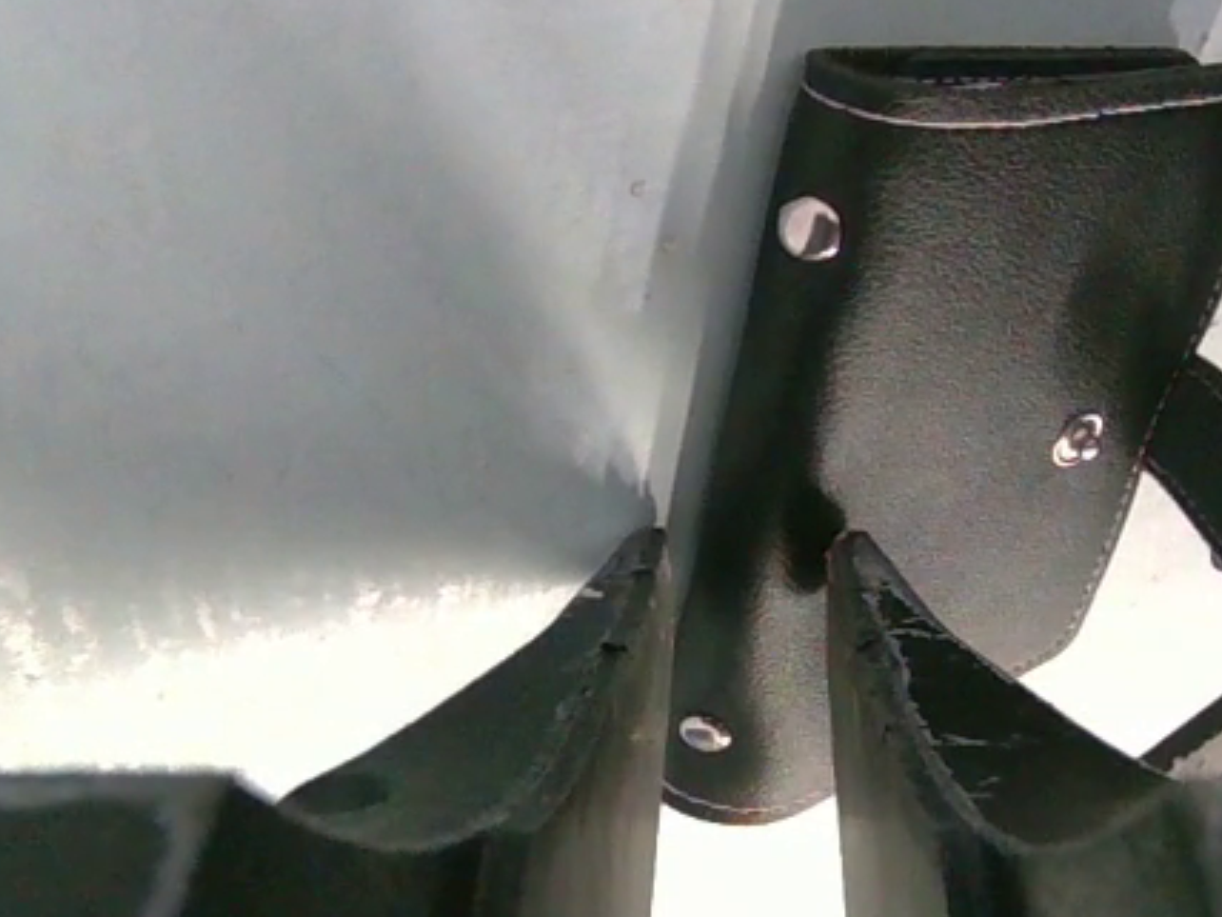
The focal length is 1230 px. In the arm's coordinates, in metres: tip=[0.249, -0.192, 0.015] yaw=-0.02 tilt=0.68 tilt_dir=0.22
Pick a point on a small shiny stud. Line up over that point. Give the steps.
Small shiny stud: pixel (1080, 441)
Where the gripper would land: (743, 558)
Gap right in the picture ≈ 0.053 m
Gap up in the picture ≈ -0.005 m, after correcting for the viewing angle (in raw pixels, the point is above the landing spot)
Picture right, in the arm's axes = (cos(yaw), sin(yaw)) = (cos(-0.02), sin(-0.02)) = (1.000, -0.020)
Picture up, in the arm's axes = (-sin(yaw), cos(yaw)) = (0.020, 1.000)
Move = gap right × picture right + gap up × picture up = 0.053 × (1.000, -0.020) + (-0.005) × (0.020, 1.000) = (0.053, -0.006) m
Target = tip + move = (0.249, -0.192) + (0.053, -0.006) = (0.302, -0.198) m
Distance to move = √(0.053² + (-0.006)²) = 0.053 m
Lined up to begin with (within 0.02 m)? 0.053 ≥ 0.02, so no
